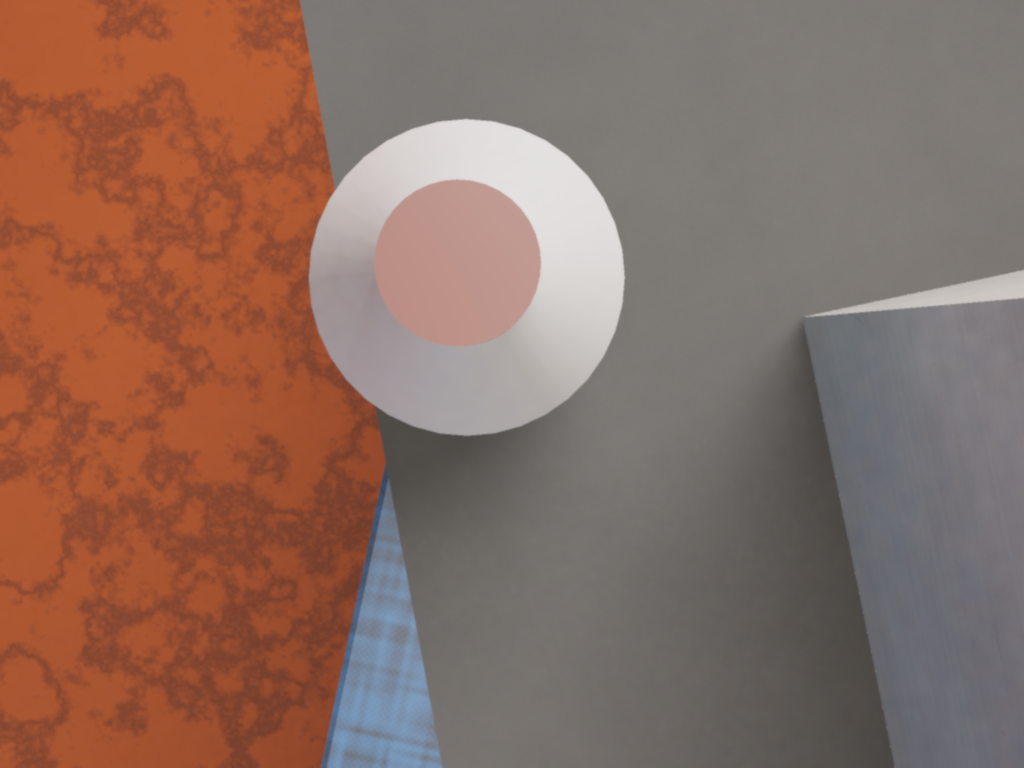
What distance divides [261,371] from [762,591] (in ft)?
2.609

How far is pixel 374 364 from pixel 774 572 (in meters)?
0.196

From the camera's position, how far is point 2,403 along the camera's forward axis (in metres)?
1.172

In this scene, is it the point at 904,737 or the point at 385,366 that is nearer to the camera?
the point at 385,366

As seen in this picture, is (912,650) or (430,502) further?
(430,502)

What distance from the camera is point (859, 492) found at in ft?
1.339

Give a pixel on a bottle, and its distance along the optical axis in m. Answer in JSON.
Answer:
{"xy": [466, 277], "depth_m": 0.246}

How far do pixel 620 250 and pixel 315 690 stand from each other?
3.101ft

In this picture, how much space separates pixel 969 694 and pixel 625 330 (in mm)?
155

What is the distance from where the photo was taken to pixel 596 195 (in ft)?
0.988

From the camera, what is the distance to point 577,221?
288 millimetres

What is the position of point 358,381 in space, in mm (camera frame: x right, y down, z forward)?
(-34, -1, 300)

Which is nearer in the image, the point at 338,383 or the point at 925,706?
the point at 925,706

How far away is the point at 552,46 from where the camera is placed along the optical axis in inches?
16.99

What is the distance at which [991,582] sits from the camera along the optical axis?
30.2 cm

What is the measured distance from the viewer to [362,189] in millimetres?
292

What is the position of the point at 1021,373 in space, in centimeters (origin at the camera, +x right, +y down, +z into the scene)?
(9.6, -0.2, 25.8)

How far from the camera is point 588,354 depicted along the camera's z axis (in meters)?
0.298
